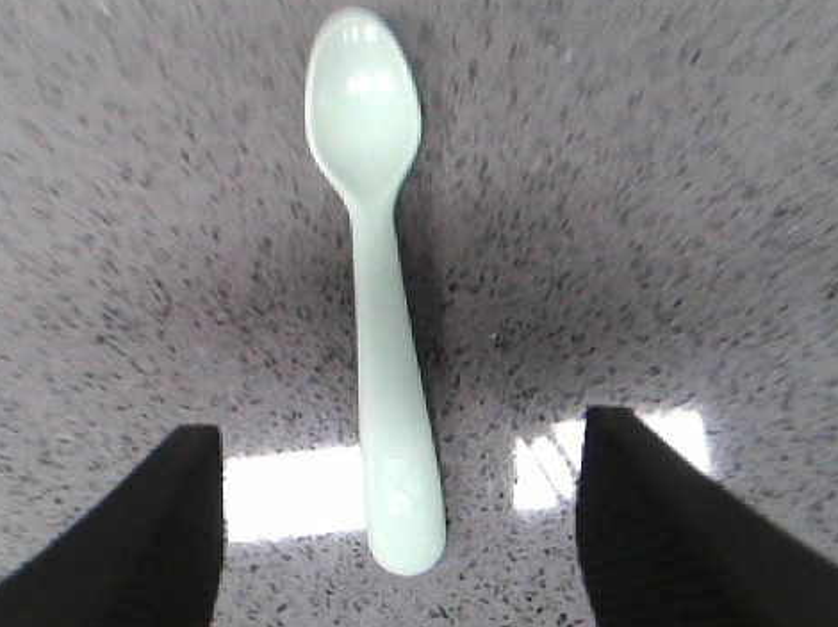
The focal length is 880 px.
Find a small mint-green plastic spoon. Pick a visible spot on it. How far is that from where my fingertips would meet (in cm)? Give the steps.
Where the fingertips would meet: at (398, 472), depth ≈ 12.0 cm
Small mint-green plastic spoon: at (364, 111), depth ≈ 25.3 cm
Forward = object depth - fingertip depth = 25.3 - 12.0 = 13.3 cm
Right of the fingertips ≈ -0.9 cm
Down from the fingertips ≈ -7.0 cm
Total distance = √(forward² + right² + down²) = √(13.3² + (-0.9)² + (-7.0)²) = 15.1 cm
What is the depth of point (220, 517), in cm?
11.5
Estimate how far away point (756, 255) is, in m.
0.253
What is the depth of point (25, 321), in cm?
26.8
